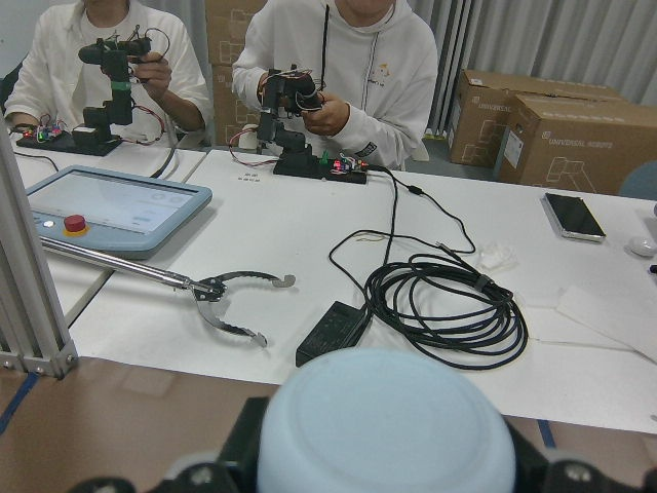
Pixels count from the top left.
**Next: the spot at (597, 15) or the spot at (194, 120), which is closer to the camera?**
the spot at (194, 120)

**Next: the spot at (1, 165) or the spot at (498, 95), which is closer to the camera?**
the spot at (1, 165)

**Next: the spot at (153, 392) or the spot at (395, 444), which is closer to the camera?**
the spot at (395, 444)

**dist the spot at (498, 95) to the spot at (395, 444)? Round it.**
291 centimetres

